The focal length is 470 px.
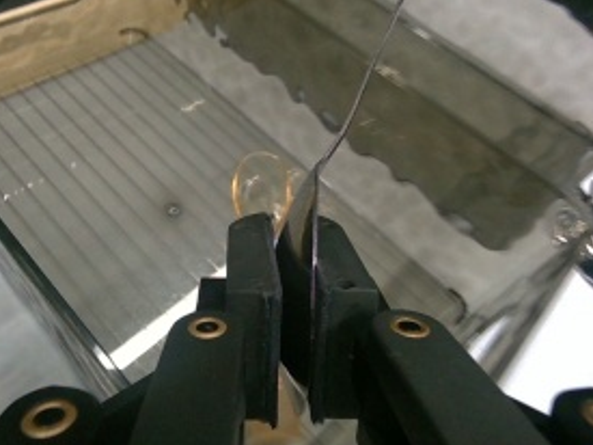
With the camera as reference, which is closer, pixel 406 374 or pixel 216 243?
pixel 406 374

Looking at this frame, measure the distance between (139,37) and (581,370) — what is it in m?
0.29

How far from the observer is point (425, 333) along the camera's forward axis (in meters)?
0.07

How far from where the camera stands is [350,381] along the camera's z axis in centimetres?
8.1

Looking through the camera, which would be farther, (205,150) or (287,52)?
(205,150)

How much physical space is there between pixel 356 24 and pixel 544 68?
0.16m

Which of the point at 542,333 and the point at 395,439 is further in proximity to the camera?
the point at 542,333

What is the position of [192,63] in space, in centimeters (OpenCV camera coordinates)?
(-6.3, -9.6, 27.7)

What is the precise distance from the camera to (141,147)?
0.23 metres

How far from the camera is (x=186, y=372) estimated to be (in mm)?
61

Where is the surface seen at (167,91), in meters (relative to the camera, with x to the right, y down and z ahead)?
(-0.075, -0.075, 0.262)

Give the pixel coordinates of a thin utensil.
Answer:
(302, 223)

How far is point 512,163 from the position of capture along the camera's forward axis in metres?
0.18

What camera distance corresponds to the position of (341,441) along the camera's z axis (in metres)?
0.18

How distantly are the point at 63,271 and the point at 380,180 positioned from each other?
149 millimetres

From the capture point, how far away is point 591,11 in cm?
30.5

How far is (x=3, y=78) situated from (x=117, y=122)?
0.217 feet

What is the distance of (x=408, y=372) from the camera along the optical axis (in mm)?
63
